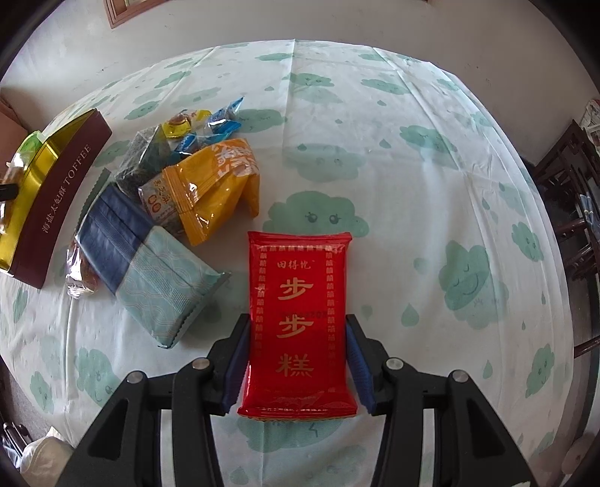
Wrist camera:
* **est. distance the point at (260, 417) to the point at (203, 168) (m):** 0.145
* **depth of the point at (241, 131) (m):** 0.185
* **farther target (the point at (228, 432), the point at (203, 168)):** point at (203, 168)
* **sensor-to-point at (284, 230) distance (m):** 0.147
